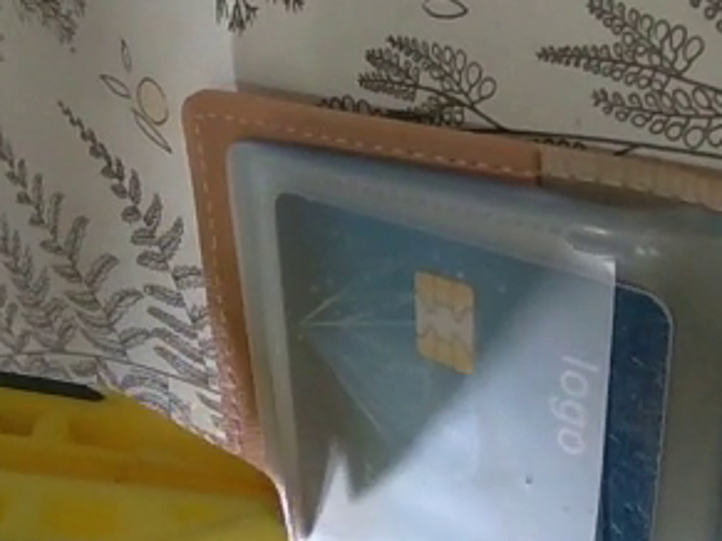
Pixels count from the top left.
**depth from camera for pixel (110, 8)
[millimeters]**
Roughly 154mm.

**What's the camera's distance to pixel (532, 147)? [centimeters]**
Around 10.4cm.

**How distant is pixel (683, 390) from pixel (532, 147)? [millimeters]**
Straight line: 31mm.

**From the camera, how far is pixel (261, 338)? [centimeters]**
It's about 13.6cm away.

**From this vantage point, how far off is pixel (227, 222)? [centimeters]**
Looks like 14.6cm.

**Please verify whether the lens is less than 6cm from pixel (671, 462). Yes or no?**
No

